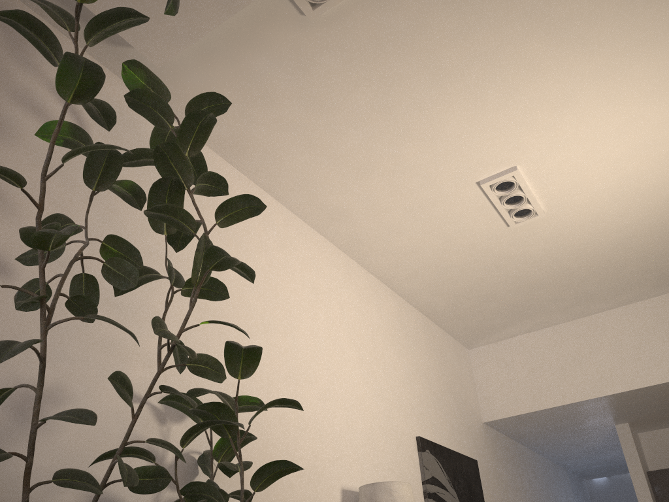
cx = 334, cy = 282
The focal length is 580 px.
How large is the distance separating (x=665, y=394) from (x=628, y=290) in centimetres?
110

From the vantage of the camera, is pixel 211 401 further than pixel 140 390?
Yes

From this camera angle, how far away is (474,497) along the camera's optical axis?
5094 millimetres

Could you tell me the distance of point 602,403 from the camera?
569 centimetres

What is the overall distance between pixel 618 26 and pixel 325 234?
2.24 metres

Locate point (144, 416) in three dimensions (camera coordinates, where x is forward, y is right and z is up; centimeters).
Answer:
(240, -79, -55)

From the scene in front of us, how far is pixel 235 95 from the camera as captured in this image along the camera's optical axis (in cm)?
310

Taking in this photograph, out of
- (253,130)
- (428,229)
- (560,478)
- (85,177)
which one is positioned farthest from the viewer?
(560,478)

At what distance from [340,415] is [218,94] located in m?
2.12

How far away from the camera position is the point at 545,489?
7232mm

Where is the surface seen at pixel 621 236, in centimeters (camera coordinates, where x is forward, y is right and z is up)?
(458, 227, 36)

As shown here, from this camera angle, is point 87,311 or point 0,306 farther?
point 0,306

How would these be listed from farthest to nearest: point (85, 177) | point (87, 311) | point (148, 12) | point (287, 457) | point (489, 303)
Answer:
point (489, 303) → point (287, 457) → point (148, 12) → point (85, 177) → point (87, 311)

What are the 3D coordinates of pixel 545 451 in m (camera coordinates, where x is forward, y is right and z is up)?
(7.40, 2.70, -2.15)

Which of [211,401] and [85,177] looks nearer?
[85,177]

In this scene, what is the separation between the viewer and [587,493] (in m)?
9.29

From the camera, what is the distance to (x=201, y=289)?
209 cm

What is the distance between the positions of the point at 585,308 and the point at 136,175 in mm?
4533

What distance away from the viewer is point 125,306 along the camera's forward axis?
2506 mm

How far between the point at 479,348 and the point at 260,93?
421 cm

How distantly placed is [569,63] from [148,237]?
2344 millimetres

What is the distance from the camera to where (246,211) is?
2099 mm

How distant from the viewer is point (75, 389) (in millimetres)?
2173
